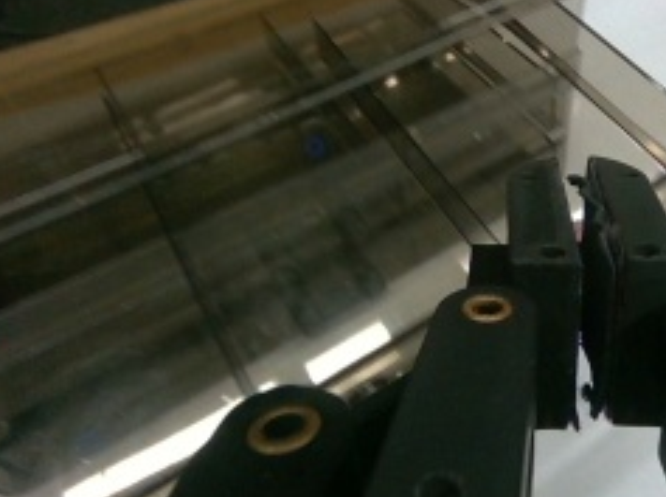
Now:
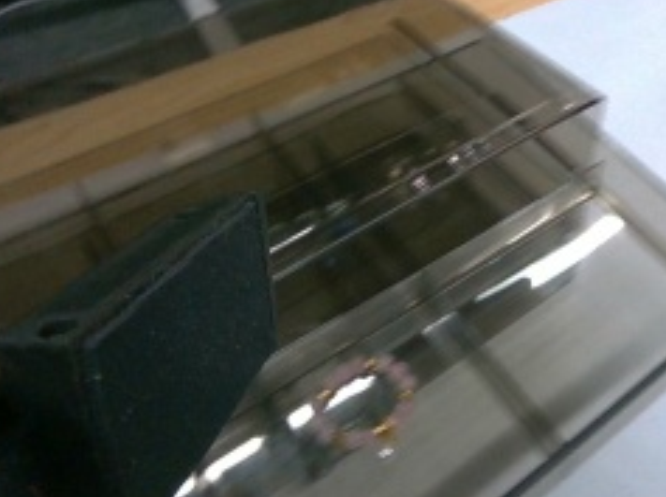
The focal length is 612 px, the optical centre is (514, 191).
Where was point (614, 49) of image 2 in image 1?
out of view
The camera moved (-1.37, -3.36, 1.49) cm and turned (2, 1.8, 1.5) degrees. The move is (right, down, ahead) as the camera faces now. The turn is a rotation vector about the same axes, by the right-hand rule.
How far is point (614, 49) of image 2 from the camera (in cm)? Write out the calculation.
In image 1: out of view, so can't triangulate
Estimated depth ≈ 40.0 cm
